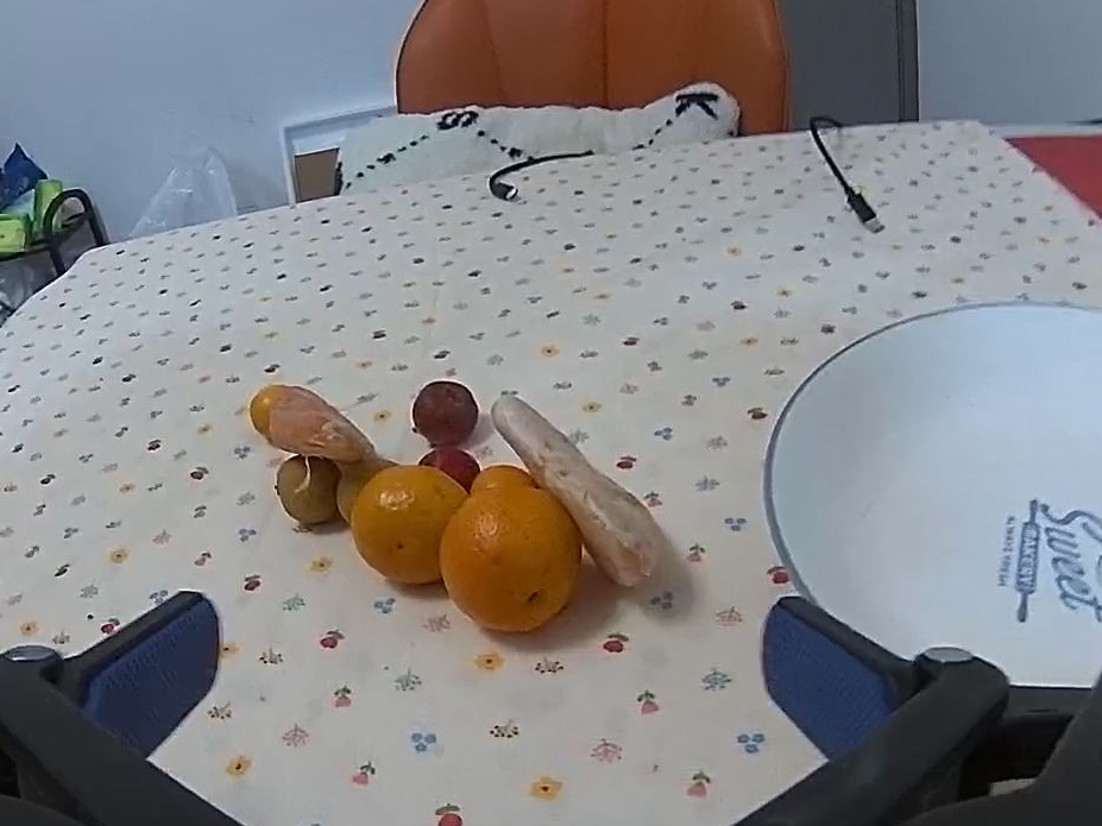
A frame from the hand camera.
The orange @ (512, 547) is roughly 4.0 centimetres across.
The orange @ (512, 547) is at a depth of 24.3 centimetres.
